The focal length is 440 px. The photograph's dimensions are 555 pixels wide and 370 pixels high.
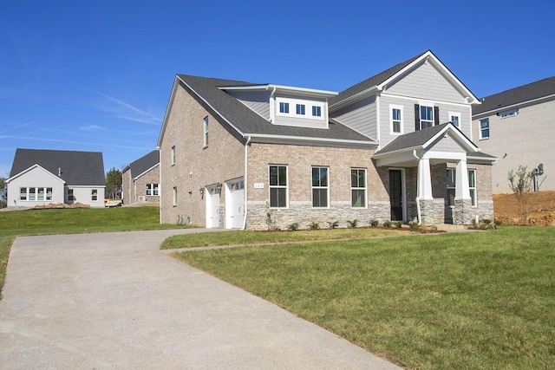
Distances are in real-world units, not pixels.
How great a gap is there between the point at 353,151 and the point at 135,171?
117 feet

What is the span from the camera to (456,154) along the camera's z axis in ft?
63.6

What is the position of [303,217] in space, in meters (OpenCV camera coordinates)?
(1.09, 1.37, 18.73)

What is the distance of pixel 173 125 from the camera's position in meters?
29.1

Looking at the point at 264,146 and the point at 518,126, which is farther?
the point at 518,126

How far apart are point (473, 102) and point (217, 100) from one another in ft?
45.2

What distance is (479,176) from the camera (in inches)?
906

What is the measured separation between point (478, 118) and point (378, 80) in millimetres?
16329

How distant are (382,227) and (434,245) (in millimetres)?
7495

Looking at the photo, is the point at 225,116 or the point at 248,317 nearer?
the point at 248,317

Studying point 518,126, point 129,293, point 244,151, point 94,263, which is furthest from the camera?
point 518,126

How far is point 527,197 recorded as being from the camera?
2708 cm

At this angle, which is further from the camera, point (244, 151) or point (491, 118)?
point (491, 118)

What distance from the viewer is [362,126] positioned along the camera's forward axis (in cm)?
2189

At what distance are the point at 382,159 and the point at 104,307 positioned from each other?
16.2 m

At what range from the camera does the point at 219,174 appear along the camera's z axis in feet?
68.4

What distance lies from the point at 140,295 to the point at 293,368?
145 inches

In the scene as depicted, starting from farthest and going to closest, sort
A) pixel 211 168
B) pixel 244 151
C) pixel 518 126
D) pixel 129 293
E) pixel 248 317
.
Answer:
pixel 518 126
pixel 211 168
pixel 244 151
pixel 129 293
pixel 248 317

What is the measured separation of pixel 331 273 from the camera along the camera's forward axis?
8.09 metres

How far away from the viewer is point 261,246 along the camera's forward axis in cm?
1213

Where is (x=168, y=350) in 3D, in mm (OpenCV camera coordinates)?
(-1113, 1693, 4496)

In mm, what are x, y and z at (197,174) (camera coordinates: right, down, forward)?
(-4397, -570, 24109)

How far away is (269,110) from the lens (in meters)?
20.3
